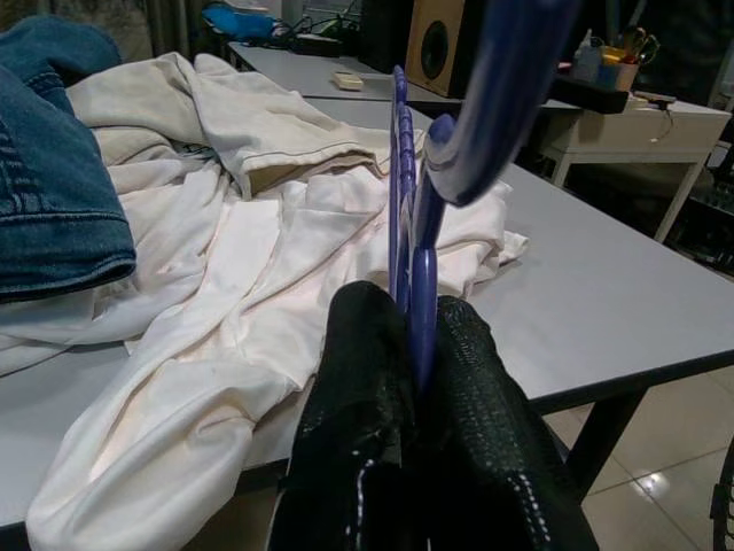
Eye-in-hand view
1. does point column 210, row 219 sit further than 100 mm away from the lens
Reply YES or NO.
YES
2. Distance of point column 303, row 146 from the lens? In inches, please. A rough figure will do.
I'd estimate 14 in.
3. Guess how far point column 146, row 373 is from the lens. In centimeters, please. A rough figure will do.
That's 19 cm.
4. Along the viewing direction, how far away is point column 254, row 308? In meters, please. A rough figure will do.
Roughly 0.24 m from the viewpoint.
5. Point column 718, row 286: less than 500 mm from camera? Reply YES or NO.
YES
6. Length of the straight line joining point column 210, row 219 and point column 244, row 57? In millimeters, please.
960 mm or so.
